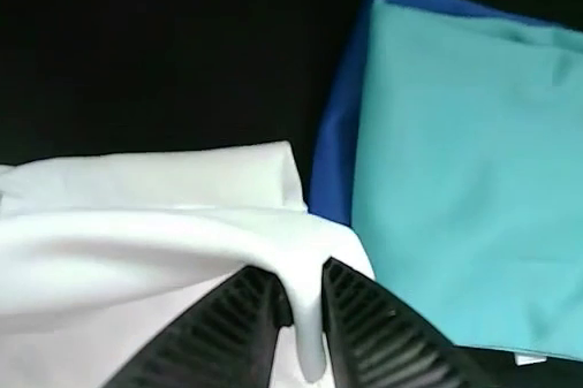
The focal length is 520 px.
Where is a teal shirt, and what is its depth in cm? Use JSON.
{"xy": [515, 179], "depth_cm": 22.8}
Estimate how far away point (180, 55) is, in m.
0.253
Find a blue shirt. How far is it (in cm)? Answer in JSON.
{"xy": [342, 132], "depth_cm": 23.7}
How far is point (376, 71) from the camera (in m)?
0.221
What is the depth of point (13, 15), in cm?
24.4
